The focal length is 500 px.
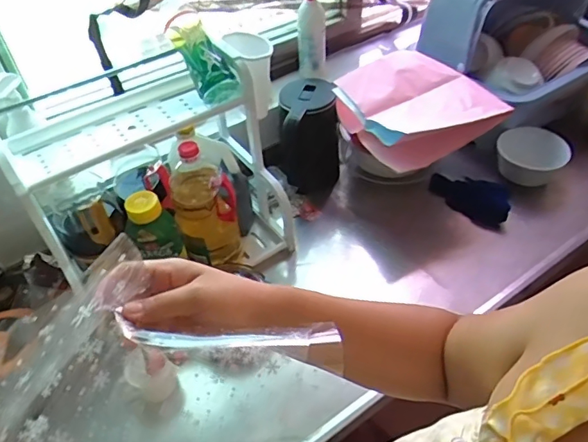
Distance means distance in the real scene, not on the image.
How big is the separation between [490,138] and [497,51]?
24.6cm

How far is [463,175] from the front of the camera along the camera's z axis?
110.5cm

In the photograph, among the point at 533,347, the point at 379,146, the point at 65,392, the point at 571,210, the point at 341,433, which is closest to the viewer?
the point at 533,347

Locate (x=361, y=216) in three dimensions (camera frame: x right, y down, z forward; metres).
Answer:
(0.148, -0.009, 1.079)

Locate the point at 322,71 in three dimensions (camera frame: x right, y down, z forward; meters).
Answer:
(0.066, -0.345, 1.145)

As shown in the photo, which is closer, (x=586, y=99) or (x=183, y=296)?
(x=183, y=296)

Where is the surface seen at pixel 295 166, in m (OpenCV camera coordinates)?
(0.004, -0.128, 1.159)

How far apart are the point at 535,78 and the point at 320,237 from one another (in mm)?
594

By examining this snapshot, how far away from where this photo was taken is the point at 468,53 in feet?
3.887

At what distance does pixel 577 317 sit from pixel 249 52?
706 mm

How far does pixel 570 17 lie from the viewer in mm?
1268

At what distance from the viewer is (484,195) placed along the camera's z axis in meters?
1.072

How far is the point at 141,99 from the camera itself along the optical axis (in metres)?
0.846

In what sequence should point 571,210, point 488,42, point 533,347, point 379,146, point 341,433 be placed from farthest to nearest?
1. point 488,42
2. point 571,210
3. point 379,146
4. point 341,433
5. point 533,347

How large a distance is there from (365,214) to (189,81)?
46.9 centimetres

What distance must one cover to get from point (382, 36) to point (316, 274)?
0.673 m

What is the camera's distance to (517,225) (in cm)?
102.1

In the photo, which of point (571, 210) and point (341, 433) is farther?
point (571, 210)

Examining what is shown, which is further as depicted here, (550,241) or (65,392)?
(550,241)

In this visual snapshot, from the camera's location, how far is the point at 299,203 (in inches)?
41.61

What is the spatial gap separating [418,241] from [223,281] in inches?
27.98

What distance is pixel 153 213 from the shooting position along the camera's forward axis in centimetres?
76.8

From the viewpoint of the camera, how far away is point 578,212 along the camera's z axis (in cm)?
103.9
